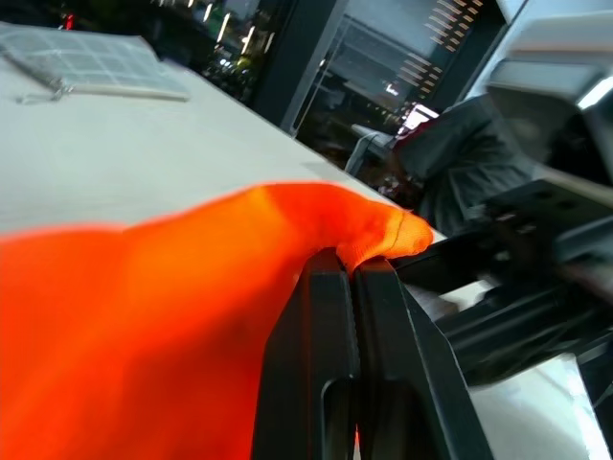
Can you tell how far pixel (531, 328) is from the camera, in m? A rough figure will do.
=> 0.11 m
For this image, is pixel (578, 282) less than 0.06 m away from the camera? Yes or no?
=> no
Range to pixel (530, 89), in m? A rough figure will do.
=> 0.09 m
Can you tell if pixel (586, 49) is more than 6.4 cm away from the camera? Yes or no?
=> yes
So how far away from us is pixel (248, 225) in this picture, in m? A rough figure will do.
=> 0.11 m
